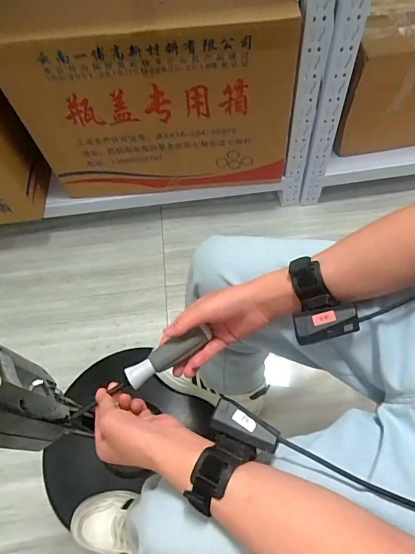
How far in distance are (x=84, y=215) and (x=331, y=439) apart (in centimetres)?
101.5

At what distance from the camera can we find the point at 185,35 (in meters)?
0.69

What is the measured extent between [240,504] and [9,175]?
2.965ft

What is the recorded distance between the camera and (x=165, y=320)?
1.11 meters

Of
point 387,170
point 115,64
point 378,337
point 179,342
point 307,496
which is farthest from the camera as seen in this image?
point 387,170

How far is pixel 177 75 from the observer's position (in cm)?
76.7

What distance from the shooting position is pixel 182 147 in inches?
37.36

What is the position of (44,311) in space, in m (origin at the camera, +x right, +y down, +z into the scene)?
(-0.457, 0.092, 1.158)

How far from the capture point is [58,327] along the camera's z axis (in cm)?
111.9

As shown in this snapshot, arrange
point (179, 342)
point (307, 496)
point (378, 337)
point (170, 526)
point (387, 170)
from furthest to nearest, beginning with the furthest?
1. point (387, 170)
2. point (179, 342)
3. point (378, 337)
4. point (170, 526)
5. point (307, 496)

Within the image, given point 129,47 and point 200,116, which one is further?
point 200,116

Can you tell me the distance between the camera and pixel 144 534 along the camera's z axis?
41.3cm

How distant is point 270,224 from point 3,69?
776 mm

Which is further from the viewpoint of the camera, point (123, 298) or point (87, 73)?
point (123, 298)

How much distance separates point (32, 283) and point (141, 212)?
15.02 inches

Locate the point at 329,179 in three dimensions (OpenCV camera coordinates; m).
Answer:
(0.338, -0.272, 1.097)

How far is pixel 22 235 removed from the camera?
4.263 ft

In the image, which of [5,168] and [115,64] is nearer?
[115,64]

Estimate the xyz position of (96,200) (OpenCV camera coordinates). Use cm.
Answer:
(-31.5, -21.9, 114.6)

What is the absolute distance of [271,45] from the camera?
0.71 metres

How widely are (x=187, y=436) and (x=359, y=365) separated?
22.5 centimetres

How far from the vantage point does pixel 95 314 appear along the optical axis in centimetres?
112.7

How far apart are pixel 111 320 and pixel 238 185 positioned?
507mm
